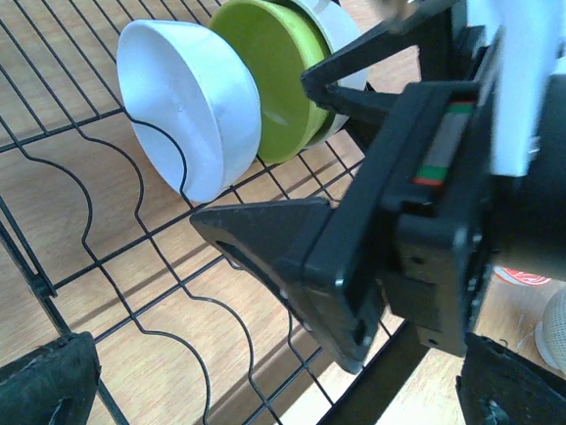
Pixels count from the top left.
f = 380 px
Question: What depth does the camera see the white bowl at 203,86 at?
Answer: That's 19.1 cm.

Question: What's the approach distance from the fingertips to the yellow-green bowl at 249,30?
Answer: 22.9 cm in the pointing direction.

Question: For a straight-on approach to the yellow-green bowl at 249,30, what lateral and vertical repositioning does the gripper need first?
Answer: Move 2.1 cm to the left and 7.5 cm up to align with the yellow-green bowl at 249,30.

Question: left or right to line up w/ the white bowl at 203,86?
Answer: It's left for the white bowl at 203,86.

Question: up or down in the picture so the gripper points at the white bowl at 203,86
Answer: Go up.

